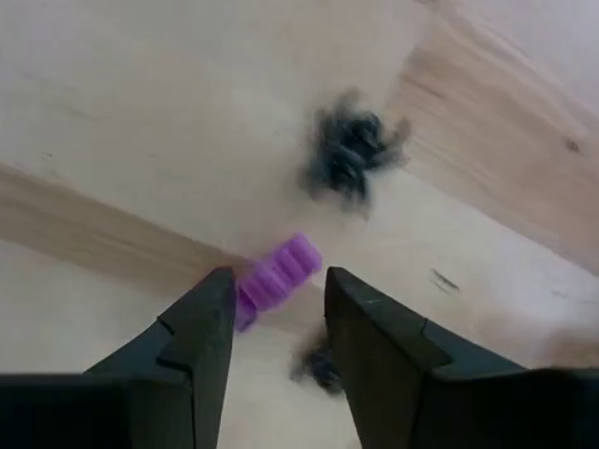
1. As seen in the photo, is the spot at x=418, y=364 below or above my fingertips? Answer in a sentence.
The spot at x=418, y=364 appears below the fingertips in the photo.
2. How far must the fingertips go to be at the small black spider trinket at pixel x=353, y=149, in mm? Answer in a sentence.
The small black spider trinket at pixel x=353, y=149 is located 44 mm from the end effector's fingertips.
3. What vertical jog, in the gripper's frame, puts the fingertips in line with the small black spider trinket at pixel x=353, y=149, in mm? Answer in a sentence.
The up/down move of the end effector in its own frame that lines it up with the small black spider trinket at pixel x=353, y=149 is 35 mm up.
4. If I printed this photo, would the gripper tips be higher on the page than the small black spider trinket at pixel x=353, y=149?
No.
